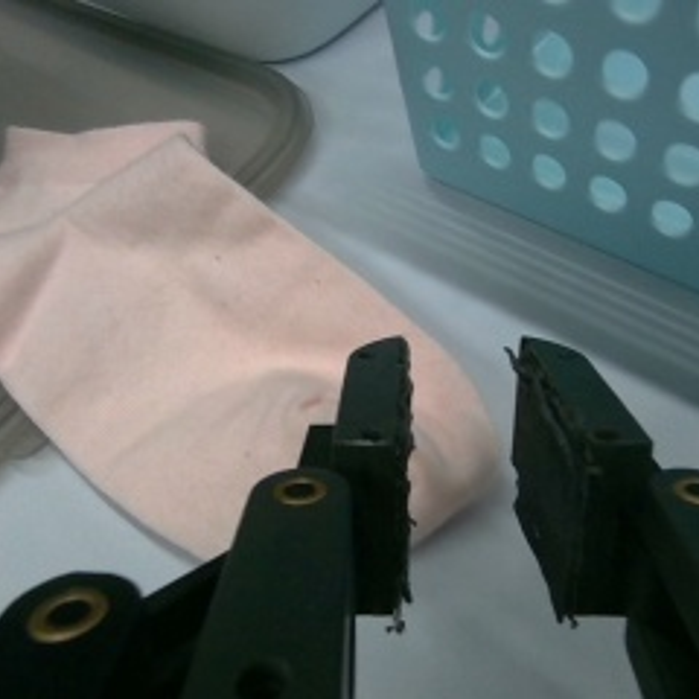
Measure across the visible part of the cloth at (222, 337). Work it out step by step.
Physical size ≈ 7.7 cm
Edges: (97, 485), (307, 239)
Apparent size = √((307 - 97)² + (485 - 239)²) = 323 px
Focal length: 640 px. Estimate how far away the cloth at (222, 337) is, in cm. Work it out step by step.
Depth = focal length × physical size / apparent size = 640 × 7.7 / 323 = 15.3 cm
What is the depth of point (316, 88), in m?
0.215
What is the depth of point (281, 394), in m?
0.138
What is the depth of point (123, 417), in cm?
14.9
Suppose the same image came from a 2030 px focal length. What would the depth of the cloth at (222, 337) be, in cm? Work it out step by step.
Depth = focal length × physical size / apparent size = 2030 × 7.7 / 323 = 48.4 cm
